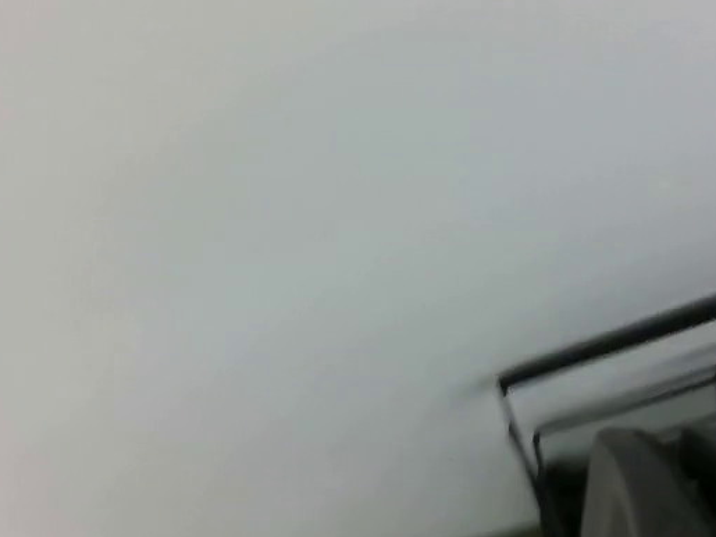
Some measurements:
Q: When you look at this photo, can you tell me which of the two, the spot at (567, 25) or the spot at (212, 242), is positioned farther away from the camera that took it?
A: The more distant is the spot at (212, 242).
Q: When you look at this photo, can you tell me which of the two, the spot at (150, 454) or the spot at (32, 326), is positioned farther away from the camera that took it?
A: The more distant is the spot at (150, 454).
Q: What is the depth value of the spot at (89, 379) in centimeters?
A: Roughly 41.6cm from the viewpoint.
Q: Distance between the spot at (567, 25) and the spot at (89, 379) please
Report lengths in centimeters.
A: 27.5cm or so.
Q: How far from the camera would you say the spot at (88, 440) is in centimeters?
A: Looks like 44.6cm.
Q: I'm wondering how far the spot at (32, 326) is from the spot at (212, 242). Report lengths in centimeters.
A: Around 9.6cm.
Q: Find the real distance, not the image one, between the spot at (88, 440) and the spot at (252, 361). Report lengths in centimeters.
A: Estimated: 10.4cm.
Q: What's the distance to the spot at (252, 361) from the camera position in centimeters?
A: 42.2cm.
